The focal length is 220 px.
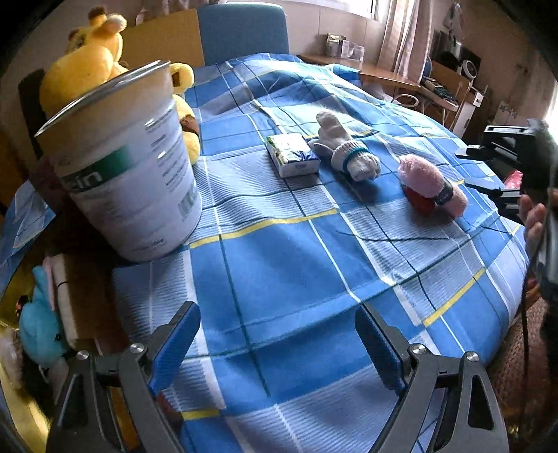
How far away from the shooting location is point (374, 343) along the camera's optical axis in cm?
8.4

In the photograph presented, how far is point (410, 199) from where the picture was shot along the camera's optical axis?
0.791ft

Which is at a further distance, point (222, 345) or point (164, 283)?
point (164, 283)

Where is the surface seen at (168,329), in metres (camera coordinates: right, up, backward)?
(-0.049, -0.039, -0.082)

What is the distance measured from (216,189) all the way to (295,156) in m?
0.10

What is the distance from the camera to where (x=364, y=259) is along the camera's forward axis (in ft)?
0.64

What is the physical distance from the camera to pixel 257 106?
0.39m

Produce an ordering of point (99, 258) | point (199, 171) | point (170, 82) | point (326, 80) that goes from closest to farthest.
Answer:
1. point (170, 82)
2. point (99, 258)
3. point (199, 171)
4. point (326, 80)

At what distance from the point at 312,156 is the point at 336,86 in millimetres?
348

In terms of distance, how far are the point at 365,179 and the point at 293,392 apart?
26.2 cm

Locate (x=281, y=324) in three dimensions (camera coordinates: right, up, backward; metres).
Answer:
(0.004, -0.064, -0.160)

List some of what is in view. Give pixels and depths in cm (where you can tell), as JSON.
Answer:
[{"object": "blue plush", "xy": [40, 331]}, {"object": "yellow plush toy", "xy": [91, 66]}, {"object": "blue plaid cloth", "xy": [279, 251], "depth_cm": 19.9}, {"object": "small tissue pack", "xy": [292, 155], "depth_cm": 24.8}, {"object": "rolled white sock", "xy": [348, 153], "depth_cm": 23.7}, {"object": "large tin", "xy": [125, 167], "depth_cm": 11.2}]

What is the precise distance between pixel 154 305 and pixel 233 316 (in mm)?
73

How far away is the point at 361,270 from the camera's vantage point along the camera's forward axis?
189mm

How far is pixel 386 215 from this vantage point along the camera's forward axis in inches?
9.06

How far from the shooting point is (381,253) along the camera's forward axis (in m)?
0.20

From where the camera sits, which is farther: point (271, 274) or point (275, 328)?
point (271, 274)

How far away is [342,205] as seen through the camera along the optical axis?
0.24 m
